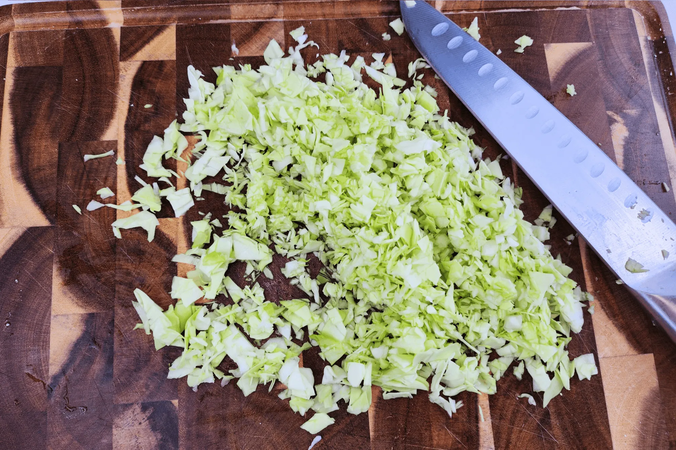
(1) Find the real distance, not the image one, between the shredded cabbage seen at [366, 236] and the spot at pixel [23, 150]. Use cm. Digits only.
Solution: 20.2
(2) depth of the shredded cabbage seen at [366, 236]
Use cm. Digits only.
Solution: 29.1
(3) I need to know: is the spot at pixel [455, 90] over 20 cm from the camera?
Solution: Yes
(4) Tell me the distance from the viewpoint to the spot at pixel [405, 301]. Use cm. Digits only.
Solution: 29.5
